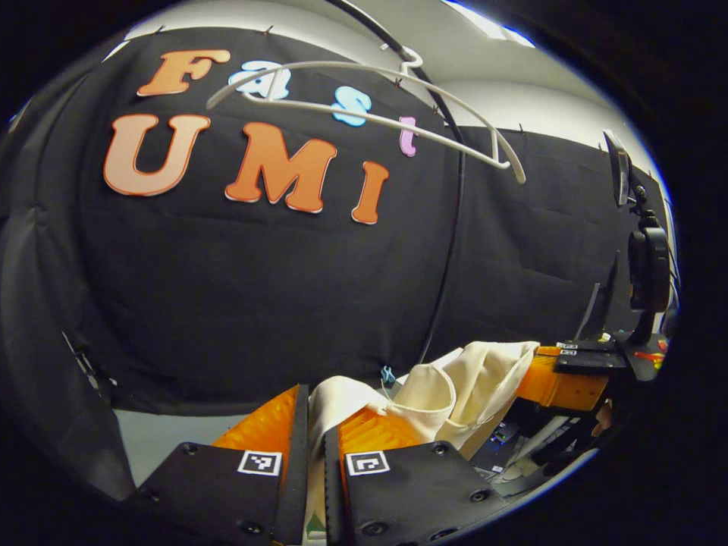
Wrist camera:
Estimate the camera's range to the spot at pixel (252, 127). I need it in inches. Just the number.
23.4

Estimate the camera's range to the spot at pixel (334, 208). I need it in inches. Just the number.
34.1

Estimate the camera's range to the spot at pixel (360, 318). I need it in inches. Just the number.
42.9

